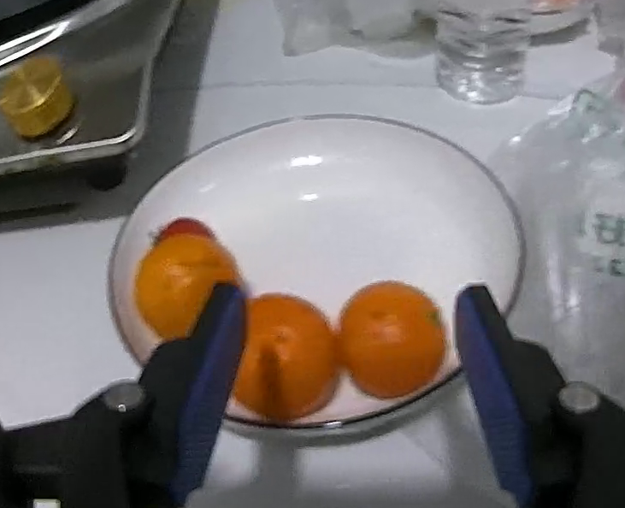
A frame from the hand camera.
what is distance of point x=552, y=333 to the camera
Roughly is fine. It's 20cm away.
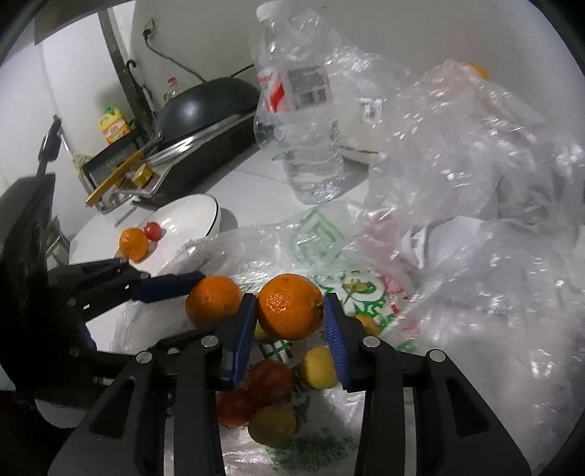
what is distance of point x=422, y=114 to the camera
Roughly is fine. It's 10cm away.
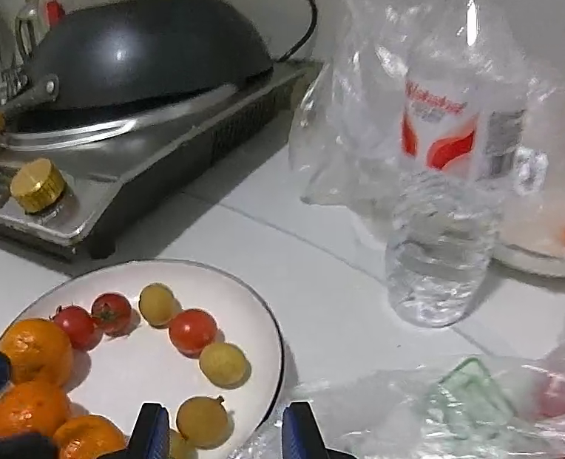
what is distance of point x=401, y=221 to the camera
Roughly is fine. It's 27cm away.
